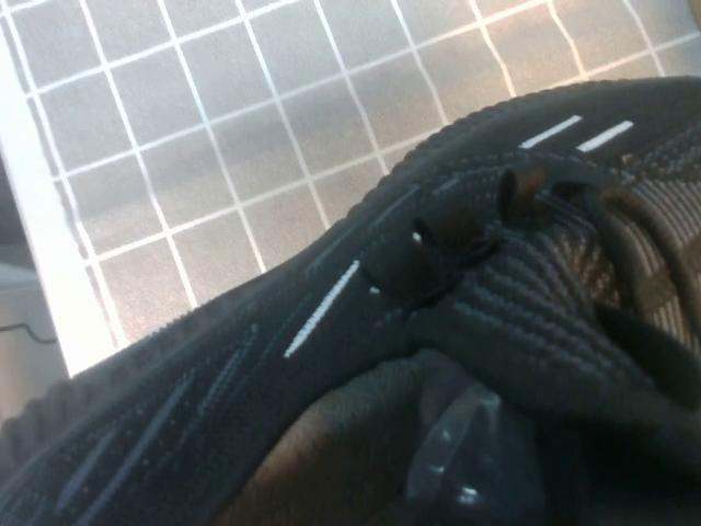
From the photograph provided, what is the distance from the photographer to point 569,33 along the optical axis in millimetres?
359

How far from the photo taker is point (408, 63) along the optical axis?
356 millimetres

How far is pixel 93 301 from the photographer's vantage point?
33.6 centimetres

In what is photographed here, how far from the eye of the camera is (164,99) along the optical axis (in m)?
0.352

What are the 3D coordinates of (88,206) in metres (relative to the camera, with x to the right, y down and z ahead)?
(-0.131, -0.033, 0.344)

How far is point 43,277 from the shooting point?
33.8cm

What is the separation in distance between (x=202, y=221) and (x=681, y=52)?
0.893ft

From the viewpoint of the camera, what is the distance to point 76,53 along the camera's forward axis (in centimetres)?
35.6

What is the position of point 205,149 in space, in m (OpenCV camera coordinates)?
(-0.071, -0.064, 0.348)

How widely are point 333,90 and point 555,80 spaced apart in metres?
0.119

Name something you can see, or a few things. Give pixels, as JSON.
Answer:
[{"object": "shoe", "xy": [329, 297]}]

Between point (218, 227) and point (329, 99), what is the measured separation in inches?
3.56

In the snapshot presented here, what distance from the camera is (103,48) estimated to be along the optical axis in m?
0.356

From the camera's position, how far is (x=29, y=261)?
1.113 feet
